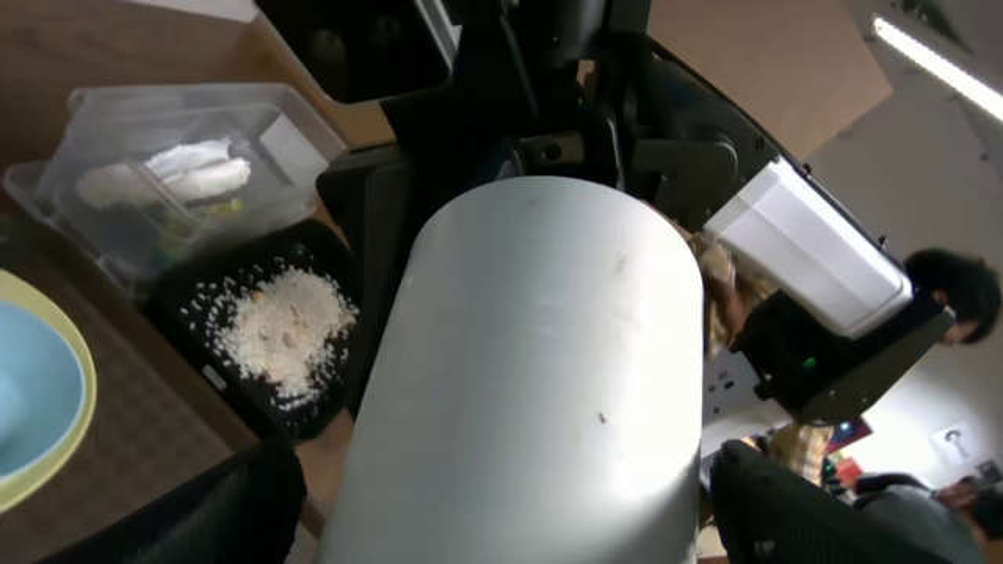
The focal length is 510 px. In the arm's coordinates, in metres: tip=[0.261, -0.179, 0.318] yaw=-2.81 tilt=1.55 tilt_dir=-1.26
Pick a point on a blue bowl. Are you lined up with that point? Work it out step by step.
Blue bowl: pixel (19, 398)
Spot straight below the gripper: (500, 462)
Error right in the image ≈ -0.101 m
Error up in the image ≈ 0.170 m
Image right, in the arm's axes = (cos(yaw), sin(yaw)) = (cos(-2.81), sin(-2.81)) = (-0.946, -0.326)
Image up, in the arm's axes = (-sin(yaw), cos(yaw)) = (0.326, -0.946)
Move = error right * image right + error up * image up = -0.101 * (-0.946, -0.326) + 0.170 * (0.326, -0.946) = (0.151, -0.128) m
New position = tip + move = (0.261, -0.179) + (0.151, -0.128) = (0.412, -0.307) m
Distance to move = sqrt(0.151^2 + (-0.128)^2) = 0.198 m
Lined up (within 0.02 m)? 0.198 >= 0.02, so no
